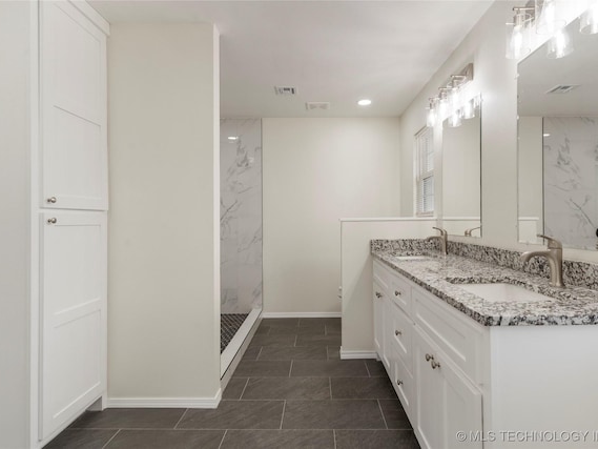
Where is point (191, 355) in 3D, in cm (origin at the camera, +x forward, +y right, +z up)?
(232, -67, -83)

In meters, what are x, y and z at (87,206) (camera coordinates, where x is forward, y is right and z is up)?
(2.10, -1.19, 0.10)

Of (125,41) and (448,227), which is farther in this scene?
(448,227)

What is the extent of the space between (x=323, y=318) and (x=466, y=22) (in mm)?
3276

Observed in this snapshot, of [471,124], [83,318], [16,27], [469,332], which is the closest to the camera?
[469,332]

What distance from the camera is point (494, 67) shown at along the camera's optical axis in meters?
2.13

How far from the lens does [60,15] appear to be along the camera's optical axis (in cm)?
189

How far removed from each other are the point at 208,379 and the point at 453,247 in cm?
197

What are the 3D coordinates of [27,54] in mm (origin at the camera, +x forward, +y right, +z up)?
(1729, -1248, 785)

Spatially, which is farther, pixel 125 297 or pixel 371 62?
pixel 371 62

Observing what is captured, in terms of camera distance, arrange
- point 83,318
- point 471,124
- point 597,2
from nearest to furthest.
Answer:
point 597,2 < point 83,318 < point 471,124

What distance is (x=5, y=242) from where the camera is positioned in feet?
5.62

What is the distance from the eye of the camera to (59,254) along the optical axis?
1.88 metres

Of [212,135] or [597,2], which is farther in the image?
[212,135]

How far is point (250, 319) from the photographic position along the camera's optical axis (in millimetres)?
3979

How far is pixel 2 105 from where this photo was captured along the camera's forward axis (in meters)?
1.72

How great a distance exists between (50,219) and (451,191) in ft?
8.56

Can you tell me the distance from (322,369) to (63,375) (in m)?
1.67

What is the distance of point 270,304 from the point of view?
4437 mm

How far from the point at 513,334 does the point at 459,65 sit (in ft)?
7.37

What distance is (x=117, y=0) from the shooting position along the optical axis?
2.10 meters

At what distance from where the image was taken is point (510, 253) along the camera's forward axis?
1.94m

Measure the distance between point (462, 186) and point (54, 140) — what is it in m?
2.53
